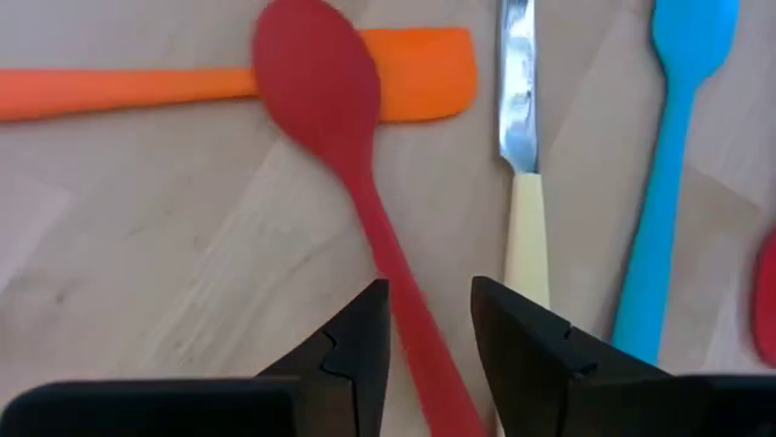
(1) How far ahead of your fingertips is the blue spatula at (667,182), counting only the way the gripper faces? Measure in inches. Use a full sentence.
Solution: Depth-wise, along the approach, the blue spatula at (667,182) lies in front of the fingers by 2.3 in.
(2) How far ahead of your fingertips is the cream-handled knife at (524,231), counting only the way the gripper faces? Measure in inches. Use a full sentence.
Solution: Depth-wise, along the approach, the cream-handled knife at (524,231) lies in front of the fingers by 1.6 in.
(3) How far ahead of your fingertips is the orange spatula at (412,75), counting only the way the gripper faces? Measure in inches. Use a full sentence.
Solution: Depth-wise, along the approach, the orange spatula at (412,75) lies in front of the fingers by 2.7 in.
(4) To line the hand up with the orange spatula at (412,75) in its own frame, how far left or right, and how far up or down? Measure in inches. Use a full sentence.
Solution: To line the gripper up with the orange spatula at (412,75) in its own frame, it should move 0.1 in to the left and 2.2 in up.
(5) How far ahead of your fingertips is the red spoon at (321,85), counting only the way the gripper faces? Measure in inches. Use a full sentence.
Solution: Depth-wise, along the approach, the red spoon at (321,85) lies in front of the fingers by 2.2 in.
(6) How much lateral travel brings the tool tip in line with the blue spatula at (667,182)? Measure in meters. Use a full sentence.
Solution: Taken left-right from the claw, the blue spatula at (667,182) is located 0.103 m to the right.
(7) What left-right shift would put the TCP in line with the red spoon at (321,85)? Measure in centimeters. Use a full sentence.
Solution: The left-right offset of the red spoon at (321,85) with respect to the end effector is 3.6 cm to the left.
